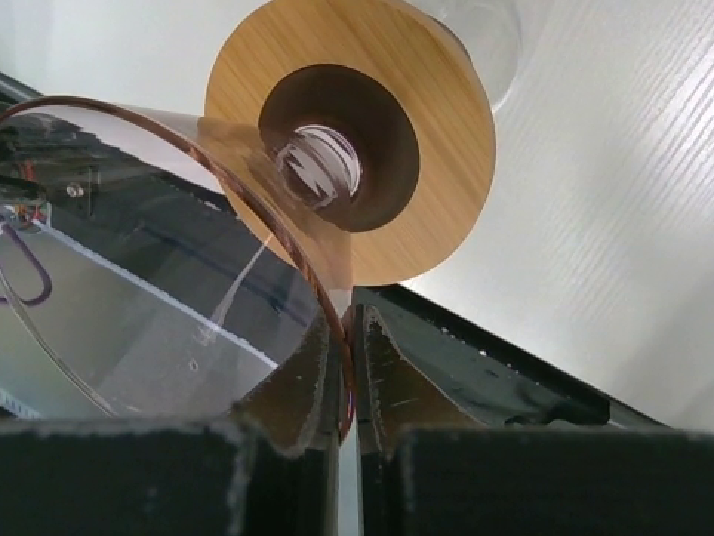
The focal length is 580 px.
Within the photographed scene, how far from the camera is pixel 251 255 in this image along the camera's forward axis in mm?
213

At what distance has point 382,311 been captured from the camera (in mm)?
441

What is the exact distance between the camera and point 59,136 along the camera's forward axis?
16.3 cm

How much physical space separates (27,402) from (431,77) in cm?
76.7

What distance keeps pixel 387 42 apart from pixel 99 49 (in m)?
0.32

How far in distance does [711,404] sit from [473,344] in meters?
0.16

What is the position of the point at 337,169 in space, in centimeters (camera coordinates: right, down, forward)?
(-0.8, -3.8, 22.0)

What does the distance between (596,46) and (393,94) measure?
0.15 m

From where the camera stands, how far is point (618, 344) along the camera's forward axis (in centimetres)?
37.7

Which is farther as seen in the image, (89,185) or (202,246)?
(202,246)

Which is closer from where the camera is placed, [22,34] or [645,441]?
[645,441]

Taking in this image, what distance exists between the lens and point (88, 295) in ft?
0.63

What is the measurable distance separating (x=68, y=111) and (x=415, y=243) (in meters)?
0.13

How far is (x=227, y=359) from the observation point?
7.69 inches

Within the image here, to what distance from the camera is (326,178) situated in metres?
0.21

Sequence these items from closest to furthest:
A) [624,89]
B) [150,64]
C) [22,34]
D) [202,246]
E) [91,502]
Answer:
[91,502] < [202,246] < [624,89] < [150,64] < [22,34]

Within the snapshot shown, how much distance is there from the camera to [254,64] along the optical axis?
21.8 centimetres

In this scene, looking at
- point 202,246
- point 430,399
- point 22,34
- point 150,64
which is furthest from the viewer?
point 22,34

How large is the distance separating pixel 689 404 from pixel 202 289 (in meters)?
0.33

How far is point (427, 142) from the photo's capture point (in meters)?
0.20

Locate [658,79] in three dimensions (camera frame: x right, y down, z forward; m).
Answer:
(0.153, -0.096, 0.290)

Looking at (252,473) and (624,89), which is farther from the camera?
(624,89)

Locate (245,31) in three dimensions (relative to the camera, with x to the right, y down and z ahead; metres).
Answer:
(-0.042, -0.088, 0.212)
